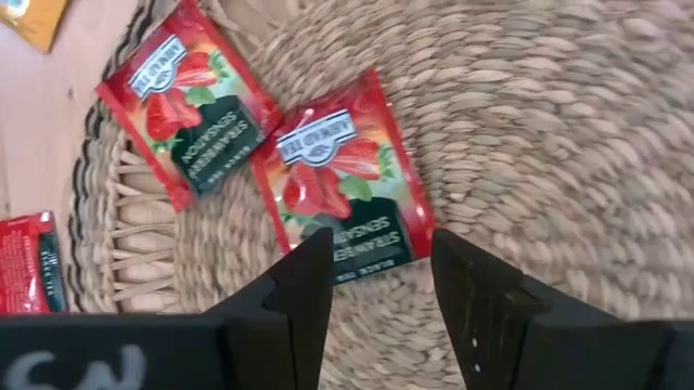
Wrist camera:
To shift a digital zoom from framing the yellow sachet located at (29, 16) to framing the red sachet located at (338, 182), which horizontal direction must the view pan in the image, right or left?
A: left
B: right
B
If the image is rotated 180 degrees, which side of the yellow sachet located at (29, 16) does the red sachet located at (338, 182) end up on: left or right?
A: left
B: right
A
Were the photo printed and hung upside down on a wall, which of the red sachet located at (338, 182) or the yellow sachet located at (29, 16) would be seen nearer the floor?
A: the yellow sachet
B: the red sachet
A
